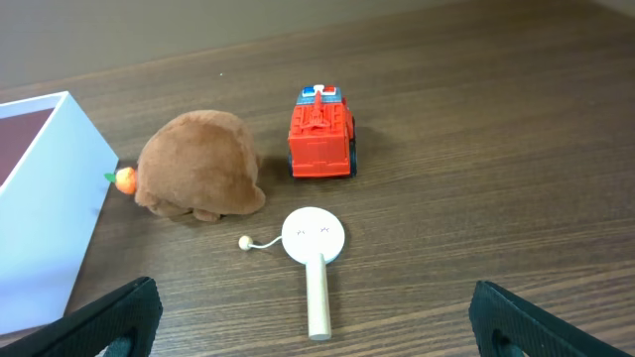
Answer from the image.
1. Excluding the object nearer the right edge of the view, which one remains, the red toy truck or the brown plush?
the brown plush
2. The arm must reach the red toy truck, starting from the brown plush; which direction across the image is that, left or right?
right
